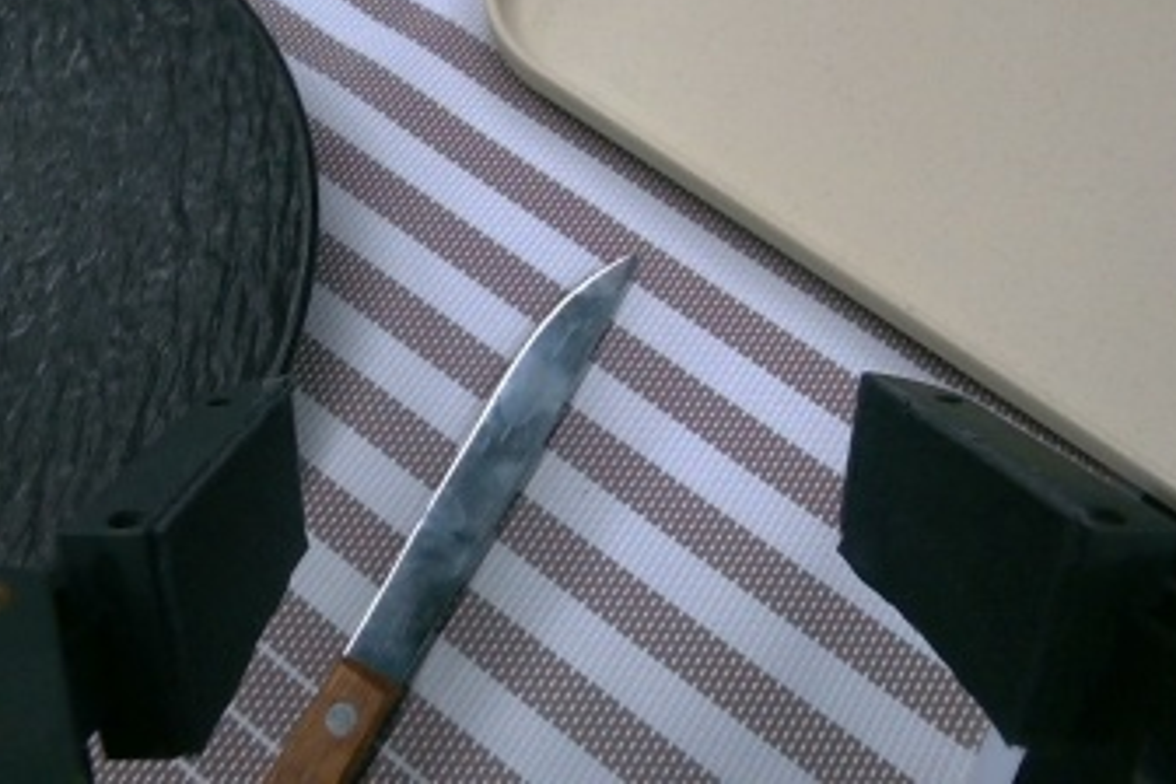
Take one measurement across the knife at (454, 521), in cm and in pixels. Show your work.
Physical span ≈ 1.6 cm
Endpoints: (428, 506), (491, 544)
Span in pixels = √((491 − 428)² + (544 − 506)²) = 74 px
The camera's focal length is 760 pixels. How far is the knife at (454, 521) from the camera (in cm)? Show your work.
Distance from the camera = focal length × physical span ÷ span in pixels = 760 × 1.6 ÷ 74 = 16.4 cm
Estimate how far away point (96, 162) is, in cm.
19.1
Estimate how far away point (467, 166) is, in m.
0.202
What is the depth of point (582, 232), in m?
0.196
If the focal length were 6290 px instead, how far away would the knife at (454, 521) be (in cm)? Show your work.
Distance from the camera = focal length × physical span ÷ span in pixels = 6290 × 1.6 ÷ 74 = 136.0 cm
